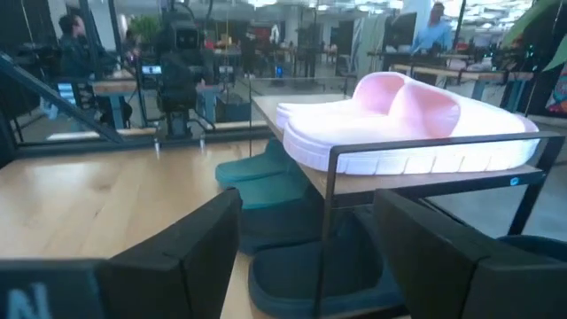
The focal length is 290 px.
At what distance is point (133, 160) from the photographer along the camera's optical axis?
0.63 meters

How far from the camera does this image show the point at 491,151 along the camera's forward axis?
0.766 feet

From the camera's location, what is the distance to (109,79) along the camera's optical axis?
156.2 cm

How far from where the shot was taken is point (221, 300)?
0.08 m

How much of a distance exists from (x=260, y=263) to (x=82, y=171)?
1.556ft

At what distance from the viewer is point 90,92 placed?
1555mm

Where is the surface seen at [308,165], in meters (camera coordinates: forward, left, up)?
(0.229, -0.021, -0.005)

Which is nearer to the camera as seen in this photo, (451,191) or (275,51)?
(451,191)

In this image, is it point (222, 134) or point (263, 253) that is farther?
point (222, 134)

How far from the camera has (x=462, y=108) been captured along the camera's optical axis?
23.9cm

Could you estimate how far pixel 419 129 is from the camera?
263 millimetres

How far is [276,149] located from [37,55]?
6.724ft

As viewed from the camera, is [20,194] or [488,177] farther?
[20,194]

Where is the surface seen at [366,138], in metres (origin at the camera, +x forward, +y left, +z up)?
(0.229, -0.067, 0.017)

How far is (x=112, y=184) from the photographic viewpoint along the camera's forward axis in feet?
1.72

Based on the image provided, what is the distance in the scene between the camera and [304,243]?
34.6cm

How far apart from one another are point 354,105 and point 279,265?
21.6 centimetres

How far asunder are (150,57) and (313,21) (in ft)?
9.07

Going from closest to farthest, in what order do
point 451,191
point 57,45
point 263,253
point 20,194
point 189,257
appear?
point 189,257
point 451,191
point 263,253
point 20,194
point 57,45

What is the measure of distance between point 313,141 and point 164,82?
0.43 metres

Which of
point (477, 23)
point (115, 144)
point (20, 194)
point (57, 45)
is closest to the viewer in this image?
point (20, 194)

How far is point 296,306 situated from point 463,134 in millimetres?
209

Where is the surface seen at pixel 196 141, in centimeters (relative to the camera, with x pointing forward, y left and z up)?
(72.1, 21.6, 4.6)
